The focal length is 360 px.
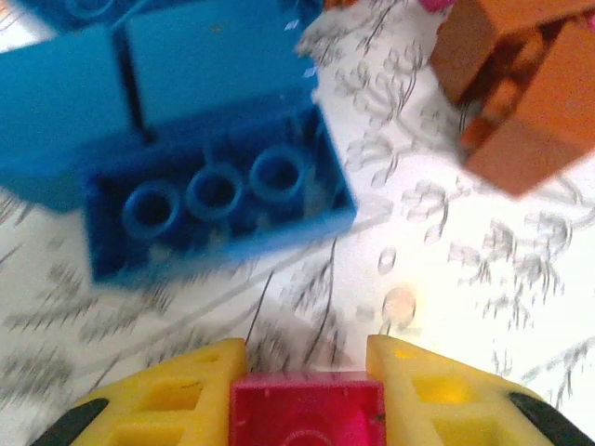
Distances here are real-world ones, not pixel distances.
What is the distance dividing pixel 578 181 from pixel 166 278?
12.7 centimetres

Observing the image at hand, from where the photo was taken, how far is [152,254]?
0.099 m

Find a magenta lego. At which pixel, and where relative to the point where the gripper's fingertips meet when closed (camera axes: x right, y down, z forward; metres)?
(306, 412), offset (-0.001, 0.005, -0.019)

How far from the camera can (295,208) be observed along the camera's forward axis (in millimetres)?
97

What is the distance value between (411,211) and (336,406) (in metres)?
0.059

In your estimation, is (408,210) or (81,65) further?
(408,210)

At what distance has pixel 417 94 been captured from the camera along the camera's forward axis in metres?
0.119

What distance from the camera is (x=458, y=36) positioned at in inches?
4.09

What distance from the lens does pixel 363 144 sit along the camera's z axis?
115 millimetres

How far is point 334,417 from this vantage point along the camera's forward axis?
0.075 m

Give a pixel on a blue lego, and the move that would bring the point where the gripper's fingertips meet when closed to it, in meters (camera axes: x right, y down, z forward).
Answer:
(214, 200), offset (-0.025, -0.041, 0.002)

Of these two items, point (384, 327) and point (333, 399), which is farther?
point (384, 327)

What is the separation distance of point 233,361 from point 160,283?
0.128 feet

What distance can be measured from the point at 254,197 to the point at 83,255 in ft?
0.187

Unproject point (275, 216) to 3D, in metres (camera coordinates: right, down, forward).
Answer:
(-0.007, -0.002, 0.098)

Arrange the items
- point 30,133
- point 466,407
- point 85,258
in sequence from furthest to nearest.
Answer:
point 85,258
point 30,133
point 466,407

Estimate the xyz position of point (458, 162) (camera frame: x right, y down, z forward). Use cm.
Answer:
(4.9, -1.9, 11.2)

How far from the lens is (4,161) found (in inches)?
3.21

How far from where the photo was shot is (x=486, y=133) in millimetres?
99
